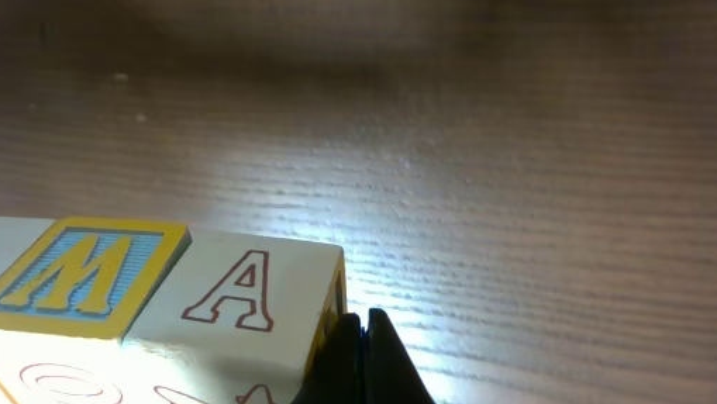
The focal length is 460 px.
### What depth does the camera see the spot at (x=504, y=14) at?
~150 millimeters.

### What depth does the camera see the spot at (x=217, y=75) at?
~171 millimeters.

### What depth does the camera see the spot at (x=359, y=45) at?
~160 millimeters.

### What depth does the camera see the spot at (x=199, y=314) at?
~84 millimeters.

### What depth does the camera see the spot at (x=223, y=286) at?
~89 millimeters.

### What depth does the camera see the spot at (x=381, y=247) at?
~175 millimeters.

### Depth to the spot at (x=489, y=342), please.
~176 millimeters.

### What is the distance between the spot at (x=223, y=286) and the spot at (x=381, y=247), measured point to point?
~93 millimeters.

